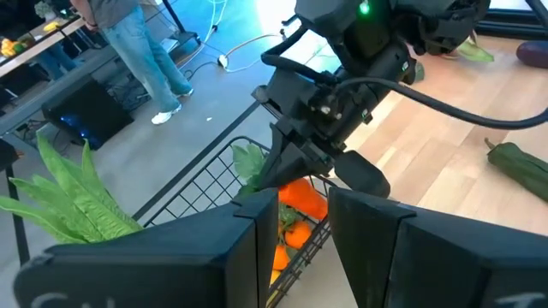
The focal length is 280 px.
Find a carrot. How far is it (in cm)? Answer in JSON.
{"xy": [300, 196], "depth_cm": 32.9}
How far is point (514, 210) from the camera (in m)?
0.377
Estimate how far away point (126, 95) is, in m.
2.714
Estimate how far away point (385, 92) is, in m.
0.275
